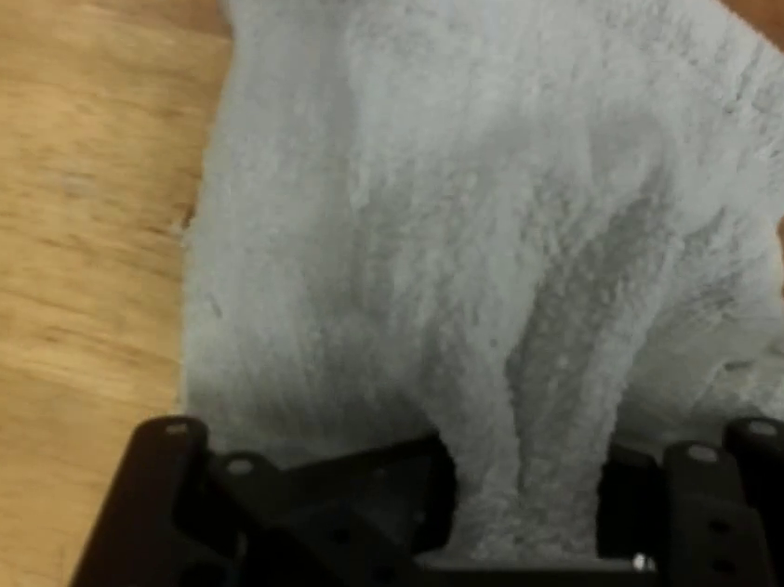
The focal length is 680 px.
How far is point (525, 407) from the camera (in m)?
0.142
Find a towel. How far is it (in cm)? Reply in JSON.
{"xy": [516, 157], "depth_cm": 13.7}
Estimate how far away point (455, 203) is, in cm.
13.6
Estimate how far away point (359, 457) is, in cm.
12.3
